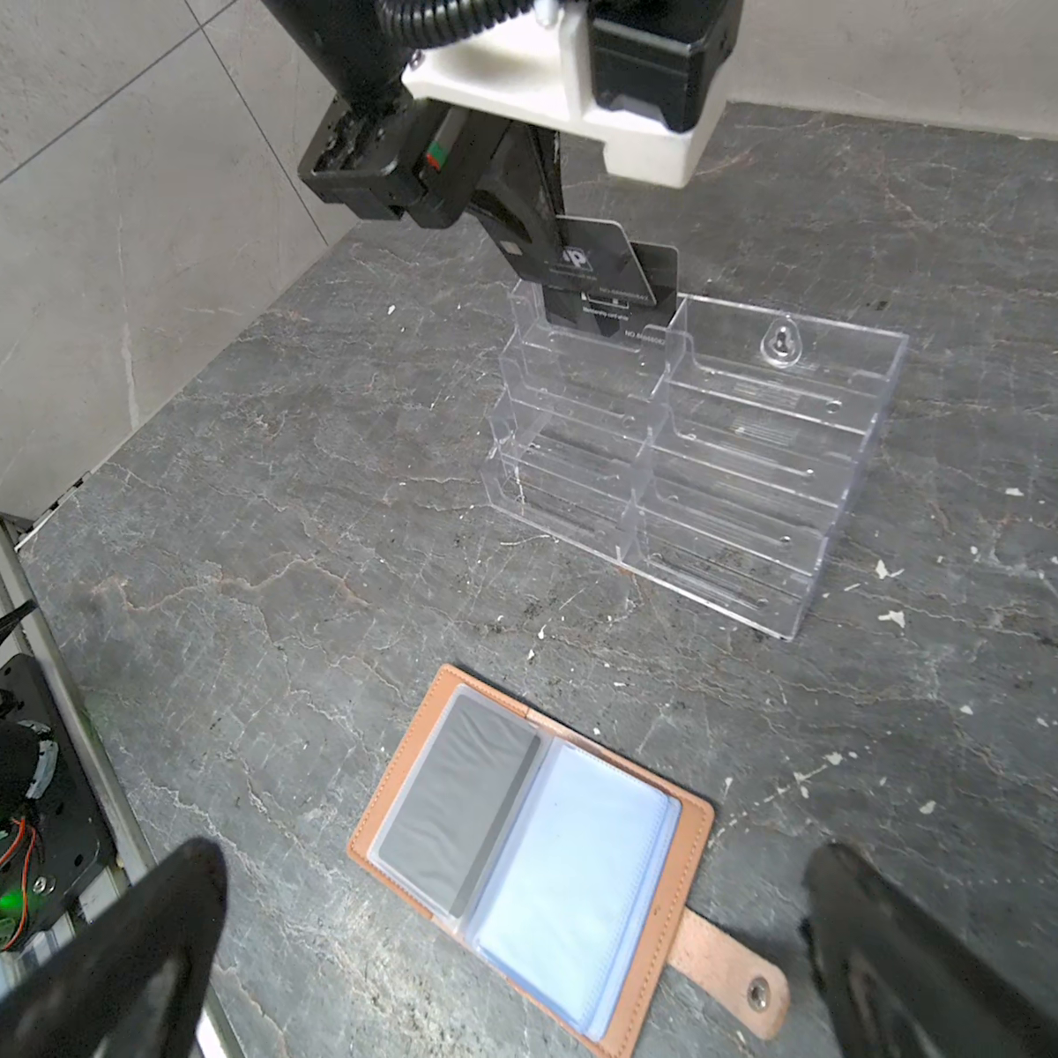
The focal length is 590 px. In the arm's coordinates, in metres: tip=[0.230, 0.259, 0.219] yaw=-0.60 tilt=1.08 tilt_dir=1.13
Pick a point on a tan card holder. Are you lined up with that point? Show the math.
Tan card holder: pixel (686, 942)
Where the gripper would land if lowered straight down: (644, 917)
Offset right in the picture ≈ 0.016 m
Offset up in the picture ≈ -0.009 m
Picture right, in the arm's axes = (cos(yaw), sin(yaw)) = (cos(-0.60), sin(-0.60)) = (0.825, -0.565)
Picture up, in the arm's axes = (-sin(yaw), cos(yaw)) = (0.565, 0.825)
Move = offset right × picture right + offset up × picture up = 0.016 × (0.825, -0.565) + (-0.009) × (0.565, 0.825) = (0.008, -0.016) m
Target = tip + move = (0.230, 0.259) + (0.008, -0.016) = (0.238, 0.243) m
Length of the move = √(0.008² + (-0.016)²) = 0.018 m
Lined up (within 0.02 m)? 0.018 < 0.02, so yes
